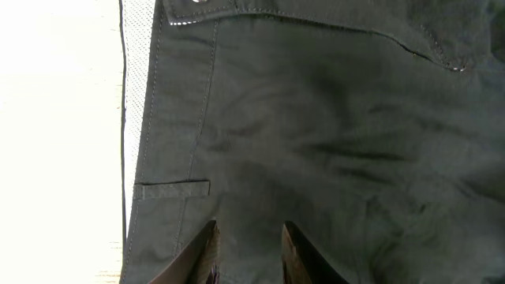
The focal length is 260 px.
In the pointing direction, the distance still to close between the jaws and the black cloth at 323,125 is 11.3 cm.
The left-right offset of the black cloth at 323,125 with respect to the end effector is 5.5 cm right.
